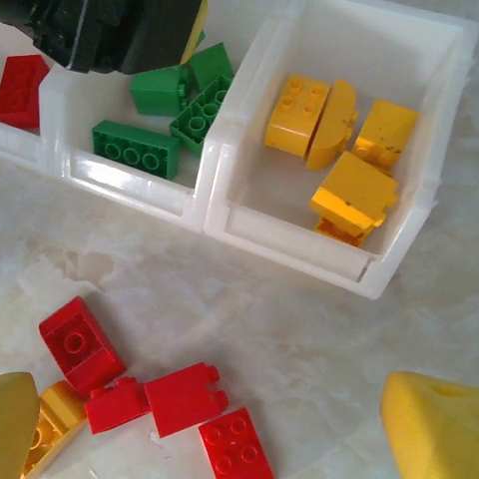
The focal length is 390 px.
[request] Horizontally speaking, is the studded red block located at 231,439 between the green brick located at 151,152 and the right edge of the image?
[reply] yes
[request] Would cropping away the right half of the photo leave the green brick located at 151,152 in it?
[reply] yes
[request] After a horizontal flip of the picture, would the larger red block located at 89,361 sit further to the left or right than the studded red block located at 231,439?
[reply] right
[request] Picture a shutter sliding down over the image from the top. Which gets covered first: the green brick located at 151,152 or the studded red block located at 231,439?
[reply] the green brick
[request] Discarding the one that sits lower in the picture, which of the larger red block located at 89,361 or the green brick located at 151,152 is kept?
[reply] the green brick
